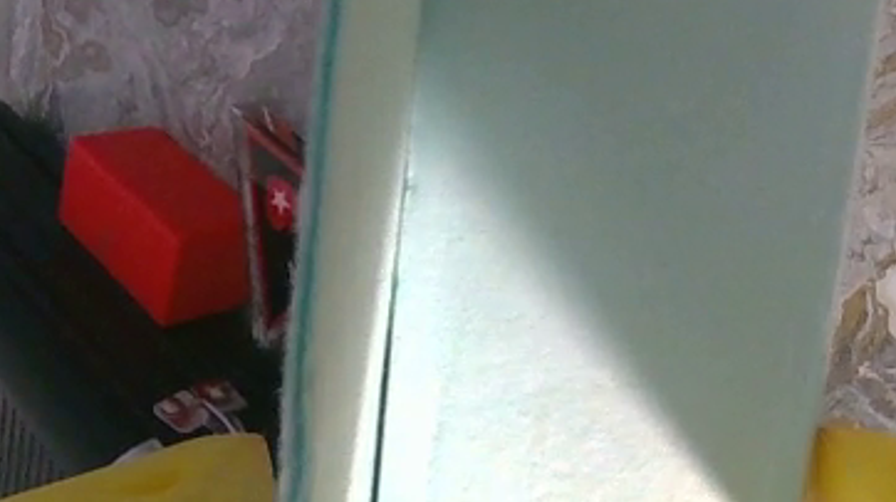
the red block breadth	39 millimeters
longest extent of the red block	68 millimeters
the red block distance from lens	266 millimeters
